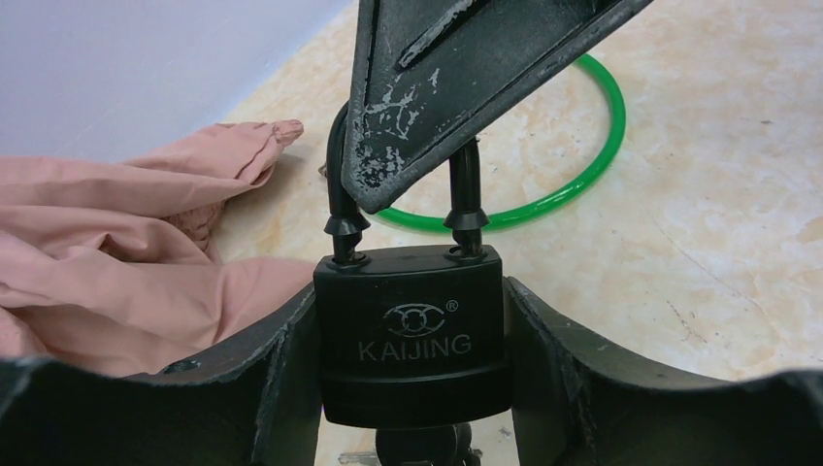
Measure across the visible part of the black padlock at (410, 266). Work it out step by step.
Actual span ≈ 5.2 cm
Opposite edges: (314, 273), (500, 260)
Span in pixels = sqrt((500 - 314)^2 + (273 - 260)^2) = 186 px
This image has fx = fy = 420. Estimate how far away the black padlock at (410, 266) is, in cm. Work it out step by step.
Distance from the camera = focal length * actual span / span in pixels = 420 * 5.2 / 186 = 11.7 cm
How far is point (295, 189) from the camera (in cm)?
45.6
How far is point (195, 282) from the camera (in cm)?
35.5
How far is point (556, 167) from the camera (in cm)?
36.7
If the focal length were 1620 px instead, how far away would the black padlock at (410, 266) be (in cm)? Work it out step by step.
Distance from the camera = focal length * actual span / span in pixels = 1620 * 5.2 / 186 = 45.3 cm
